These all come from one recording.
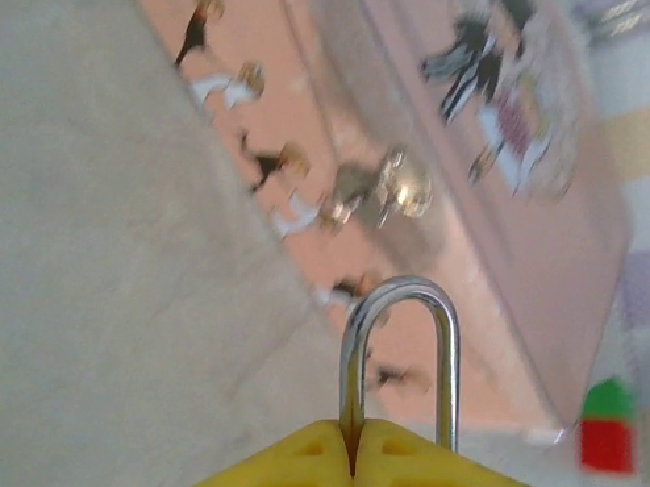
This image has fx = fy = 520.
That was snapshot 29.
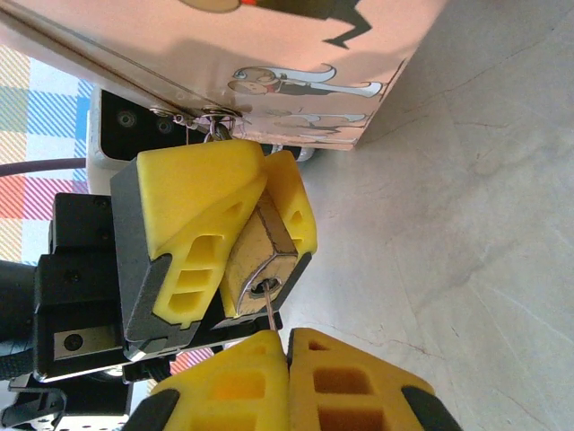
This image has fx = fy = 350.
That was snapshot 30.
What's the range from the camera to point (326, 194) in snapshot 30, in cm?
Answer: That's 28.1 centimetres.
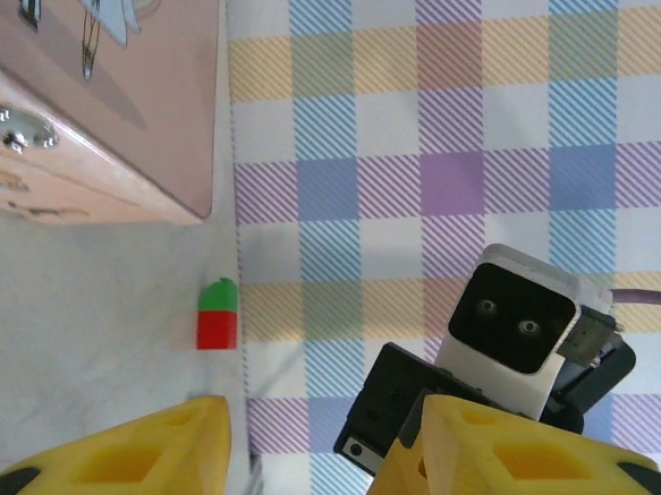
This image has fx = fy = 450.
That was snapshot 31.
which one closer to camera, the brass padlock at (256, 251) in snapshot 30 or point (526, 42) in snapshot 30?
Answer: Pretty sure it's the brass padlock at (256, 251) in snapshot 30.
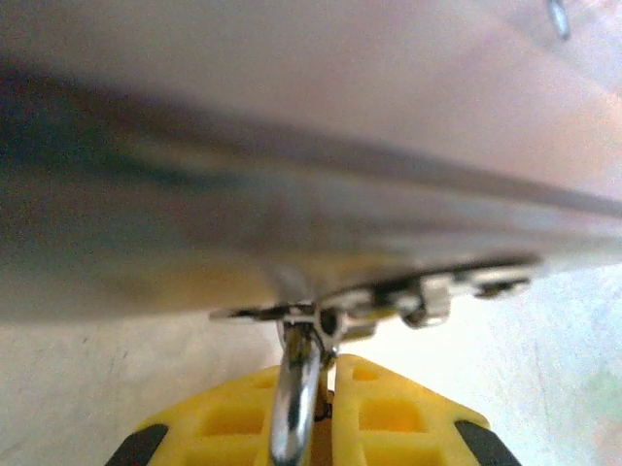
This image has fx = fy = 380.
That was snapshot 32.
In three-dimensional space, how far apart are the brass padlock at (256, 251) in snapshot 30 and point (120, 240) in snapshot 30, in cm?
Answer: I get 4.8 centimetres.
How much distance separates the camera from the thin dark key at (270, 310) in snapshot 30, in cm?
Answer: Roughly 11.6 centimetres from the viewpoint.
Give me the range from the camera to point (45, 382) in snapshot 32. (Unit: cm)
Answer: The camera is 7.3 centimetres from point (45, 382) in snapshot 32.
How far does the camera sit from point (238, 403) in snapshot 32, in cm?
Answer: Depth: 7.0 centimetres.
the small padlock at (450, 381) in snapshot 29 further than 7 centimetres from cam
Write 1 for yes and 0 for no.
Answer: 1
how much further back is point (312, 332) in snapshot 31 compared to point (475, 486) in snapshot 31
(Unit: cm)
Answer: 59.9 centimetres more distance.
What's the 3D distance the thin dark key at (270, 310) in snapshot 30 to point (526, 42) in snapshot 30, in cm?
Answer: 12.6 centimetres
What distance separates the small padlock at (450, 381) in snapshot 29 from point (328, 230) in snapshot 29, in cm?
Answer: It's about 10.2 centimetres.
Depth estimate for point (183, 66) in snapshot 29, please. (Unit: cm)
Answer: I'd estimate 19.9 centimetres.
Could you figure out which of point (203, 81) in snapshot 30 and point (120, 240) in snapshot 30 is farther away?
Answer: I think point (120, 240) in snapshot 30.
